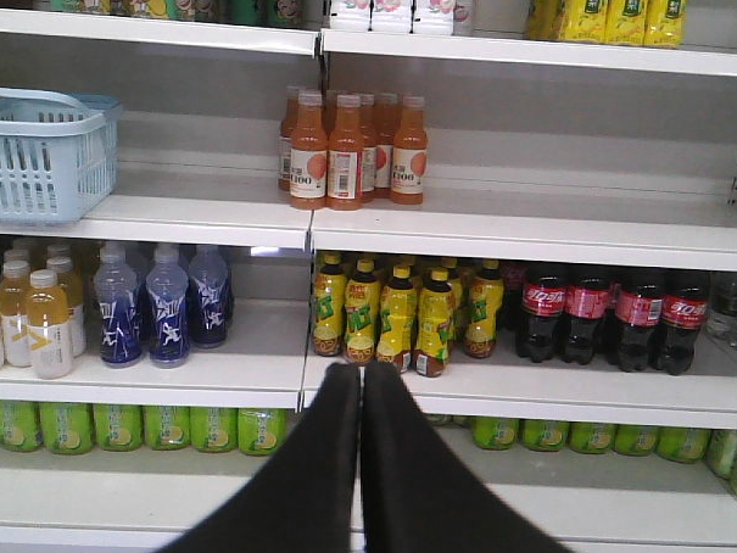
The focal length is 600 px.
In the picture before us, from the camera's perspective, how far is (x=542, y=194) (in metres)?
1.277

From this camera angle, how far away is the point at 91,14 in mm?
845

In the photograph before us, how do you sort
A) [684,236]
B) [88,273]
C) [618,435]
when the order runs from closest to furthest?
[684,236], [88,273], [618,435]

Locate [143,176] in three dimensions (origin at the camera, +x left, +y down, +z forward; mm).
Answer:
(448, -200, 1192)

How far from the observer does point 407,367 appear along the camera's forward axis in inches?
44.68

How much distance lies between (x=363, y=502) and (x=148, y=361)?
1.098m

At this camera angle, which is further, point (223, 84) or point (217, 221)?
point (223, 84)

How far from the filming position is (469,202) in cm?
117.3

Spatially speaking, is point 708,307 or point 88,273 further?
point 708,307

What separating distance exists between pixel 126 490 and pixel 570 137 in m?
1.128

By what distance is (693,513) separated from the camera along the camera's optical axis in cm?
121.3

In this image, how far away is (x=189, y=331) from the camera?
117.5 cm

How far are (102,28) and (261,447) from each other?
84.5 centimetres

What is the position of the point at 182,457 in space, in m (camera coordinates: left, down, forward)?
(0.385, 0.373, 1.260)

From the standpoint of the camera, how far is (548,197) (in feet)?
4.087

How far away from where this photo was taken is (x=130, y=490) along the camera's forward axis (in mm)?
1167

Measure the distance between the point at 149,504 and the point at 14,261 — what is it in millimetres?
504

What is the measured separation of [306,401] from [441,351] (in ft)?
0.852

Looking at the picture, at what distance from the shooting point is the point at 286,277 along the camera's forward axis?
1.375 m

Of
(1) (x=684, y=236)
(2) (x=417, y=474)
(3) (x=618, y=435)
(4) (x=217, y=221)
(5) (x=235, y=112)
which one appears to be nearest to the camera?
(2) (x=417, y=474)

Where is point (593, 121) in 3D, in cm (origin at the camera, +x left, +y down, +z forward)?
(-46.4, -32.1, 124.5)

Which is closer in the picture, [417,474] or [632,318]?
[417,474]

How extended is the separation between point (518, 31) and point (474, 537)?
125.5cm
